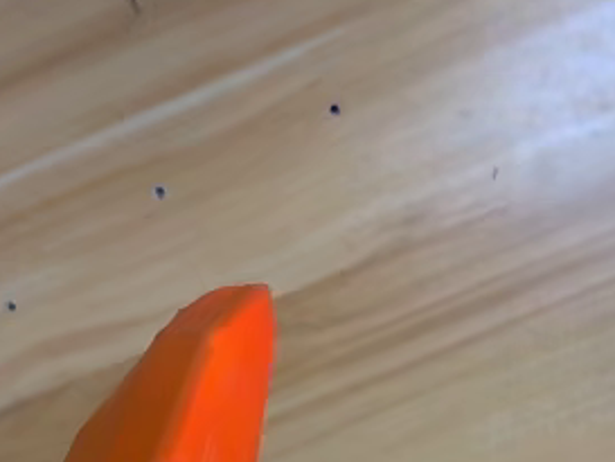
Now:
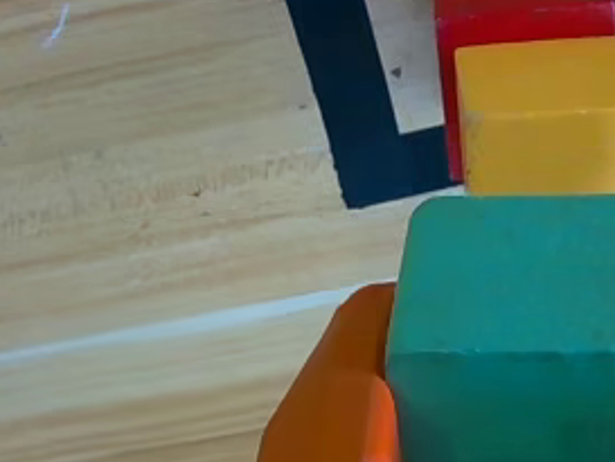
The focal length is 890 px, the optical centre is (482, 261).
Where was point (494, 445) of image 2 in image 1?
out of view
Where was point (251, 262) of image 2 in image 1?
out of view
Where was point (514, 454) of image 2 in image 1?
out of view
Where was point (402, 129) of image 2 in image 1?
out of view
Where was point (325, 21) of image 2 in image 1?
out of view
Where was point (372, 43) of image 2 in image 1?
out of view
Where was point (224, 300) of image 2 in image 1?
out of view
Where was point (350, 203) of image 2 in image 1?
out of view
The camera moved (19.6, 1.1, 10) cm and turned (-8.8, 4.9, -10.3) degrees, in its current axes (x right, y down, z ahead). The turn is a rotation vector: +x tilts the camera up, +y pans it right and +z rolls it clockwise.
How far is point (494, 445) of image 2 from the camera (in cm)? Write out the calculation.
Match in image 1: out of view, so can't triangulate
Estimated depth ~ 11.7 cm
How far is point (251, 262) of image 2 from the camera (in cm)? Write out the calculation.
Match in image 1: out of view, so can't triangulate
Estimated depth ~ 27.0 cm
